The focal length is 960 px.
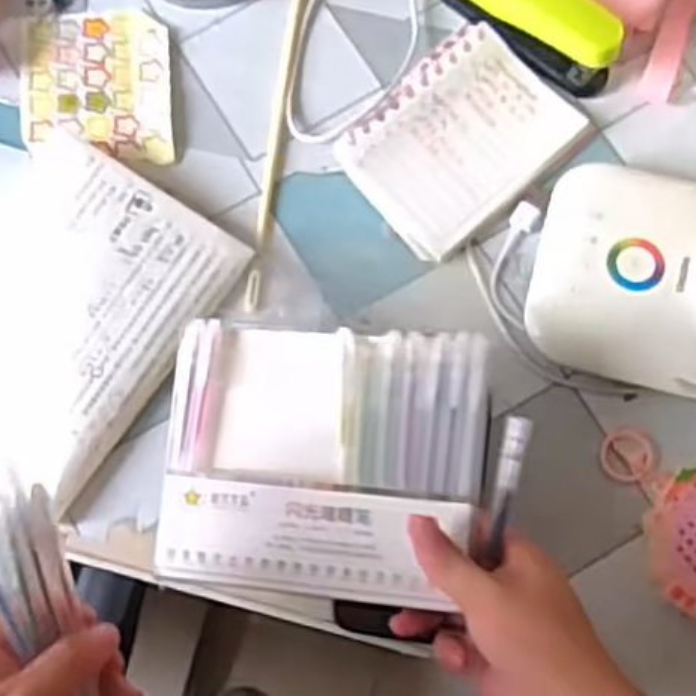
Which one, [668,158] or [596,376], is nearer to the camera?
[596,376]

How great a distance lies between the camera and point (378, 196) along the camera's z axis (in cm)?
62.6

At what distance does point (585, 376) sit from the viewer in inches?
23.68

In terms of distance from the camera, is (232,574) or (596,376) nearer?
(232,574)

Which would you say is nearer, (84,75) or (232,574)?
(232,574)

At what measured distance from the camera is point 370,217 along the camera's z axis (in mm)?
624

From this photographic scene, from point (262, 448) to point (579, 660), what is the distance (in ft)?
0.65

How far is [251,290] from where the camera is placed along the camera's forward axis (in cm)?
60.8

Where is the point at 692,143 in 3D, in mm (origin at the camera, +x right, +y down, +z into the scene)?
(227, -134, 667)

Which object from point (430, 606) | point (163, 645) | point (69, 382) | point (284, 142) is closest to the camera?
point (430, 606)

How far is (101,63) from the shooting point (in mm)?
654

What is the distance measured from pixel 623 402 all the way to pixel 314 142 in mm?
254

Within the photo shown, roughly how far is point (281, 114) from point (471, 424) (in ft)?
0.85

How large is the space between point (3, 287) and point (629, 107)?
0.42 m

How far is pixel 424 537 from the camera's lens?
1.584 feet

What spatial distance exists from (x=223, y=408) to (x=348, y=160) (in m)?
0.19

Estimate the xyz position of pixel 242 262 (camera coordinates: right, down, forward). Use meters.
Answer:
(-0.066, -0.053, 0.606)

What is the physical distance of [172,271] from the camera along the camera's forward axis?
1.954ft

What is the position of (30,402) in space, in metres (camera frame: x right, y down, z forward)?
(-0.192, 0.032, 0.571)

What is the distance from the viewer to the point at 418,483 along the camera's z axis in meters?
0.51

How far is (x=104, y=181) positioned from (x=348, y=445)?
0.754 feet

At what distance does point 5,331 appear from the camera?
586 millimetres

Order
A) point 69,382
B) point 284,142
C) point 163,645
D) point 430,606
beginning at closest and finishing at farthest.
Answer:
point 430,606
point 69,382
point 284,142
point 163,645
